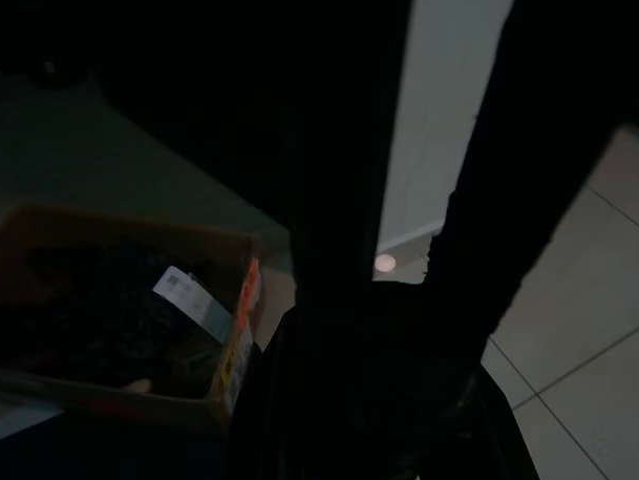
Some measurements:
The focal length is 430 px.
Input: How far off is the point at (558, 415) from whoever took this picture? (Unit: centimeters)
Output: Roughly 71.2 centimeters from the viewpoint.
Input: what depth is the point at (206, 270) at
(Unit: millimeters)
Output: I'd estimate 748 millimeters.
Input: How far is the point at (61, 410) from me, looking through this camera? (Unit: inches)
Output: Roughly 25.5 inches.
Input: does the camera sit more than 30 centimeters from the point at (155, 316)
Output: yep
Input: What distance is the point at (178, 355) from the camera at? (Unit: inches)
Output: 26.3 inches, roughly.
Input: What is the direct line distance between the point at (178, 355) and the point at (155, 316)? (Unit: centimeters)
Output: 7.4 centimeters or so.
